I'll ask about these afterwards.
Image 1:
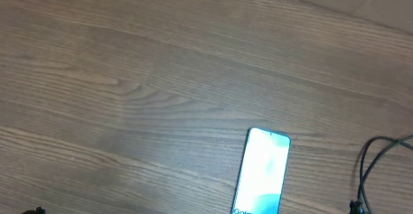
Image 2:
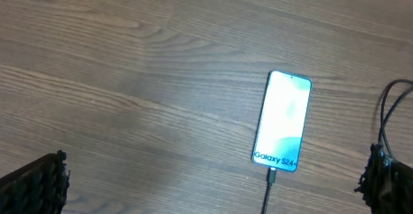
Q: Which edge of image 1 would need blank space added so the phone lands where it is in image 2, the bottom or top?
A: bottom
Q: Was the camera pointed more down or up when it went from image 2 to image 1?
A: up
